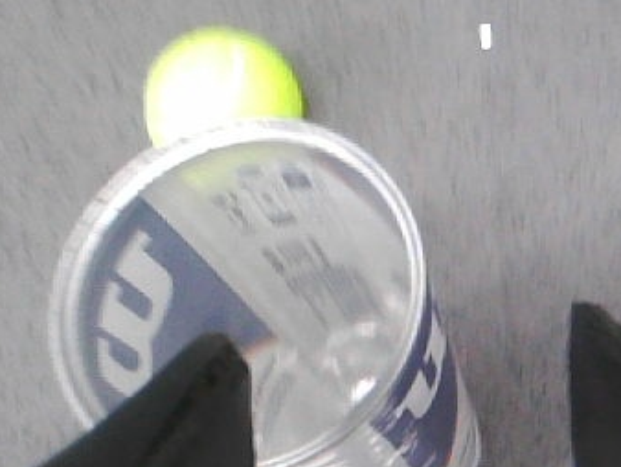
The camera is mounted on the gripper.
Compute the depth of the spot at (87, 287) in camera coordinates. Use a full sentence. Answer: The z-distance from the camera to the spot at (87, 287) is 18.8 centimetres.
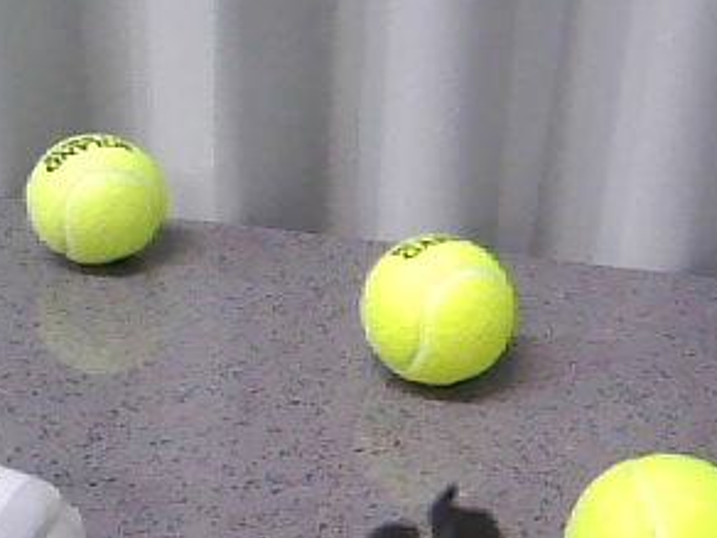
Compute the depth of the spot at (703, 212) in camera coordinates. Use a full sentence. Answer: The z-distance from the camera to the spot at (703, 212) is 65.5 centimetres.
